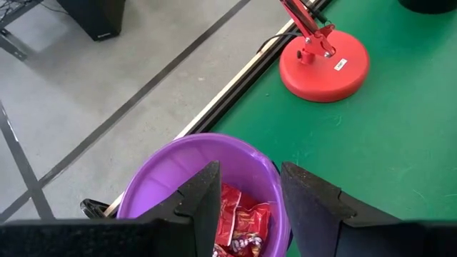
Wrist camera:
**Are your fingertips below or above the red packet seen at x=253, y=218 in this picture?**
above

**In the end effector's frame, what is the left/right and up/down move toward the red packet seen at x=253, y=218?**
right by 1.5 centimetres; down by 13.0 centimetres

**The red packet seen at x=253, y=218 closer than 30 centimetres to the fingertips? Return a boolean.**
true

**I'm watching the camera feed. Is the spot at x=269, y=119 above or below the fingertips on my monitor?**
above

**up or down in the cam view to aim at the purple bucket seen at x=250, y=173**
down

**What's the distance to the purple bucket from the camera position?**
26.1 centimetres

